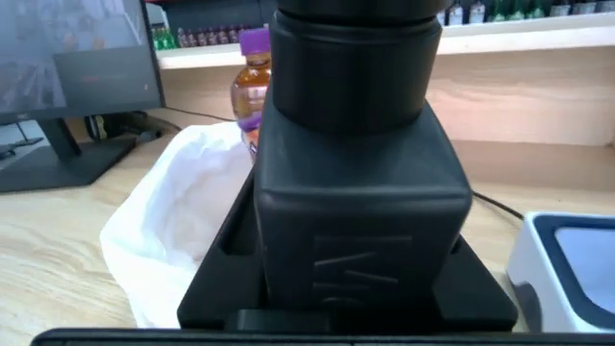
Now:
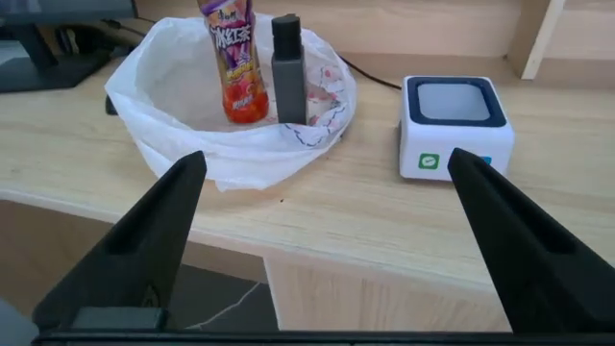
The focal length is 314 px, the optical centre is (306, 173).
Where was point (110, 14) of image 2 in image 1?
[136, 106]
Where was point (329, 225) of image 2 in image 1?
out of view
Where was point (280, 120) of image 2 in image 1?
hidden
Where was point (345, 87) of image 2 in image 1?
hidden
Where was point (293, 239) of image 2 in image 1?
out of view
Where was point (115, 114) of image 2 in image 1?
hidden
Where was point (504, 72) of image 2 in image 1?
out of view
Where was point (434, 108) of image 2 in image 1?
[603, 281]
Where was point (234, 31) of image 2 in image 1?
hidden
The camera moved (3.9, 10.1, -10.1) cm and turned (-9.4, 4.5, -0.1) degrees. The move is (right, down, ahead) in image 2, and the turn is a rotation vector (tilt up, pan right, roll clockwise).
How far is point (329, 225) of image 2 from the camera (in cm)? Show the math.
In image 1: out of view, so can't triangulate
Depth ≈ 28.4 cm
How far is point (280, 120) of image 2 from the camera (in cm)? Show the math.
In image 1: hidden, so can't triangulate
Depth ≈ 38.3 cm
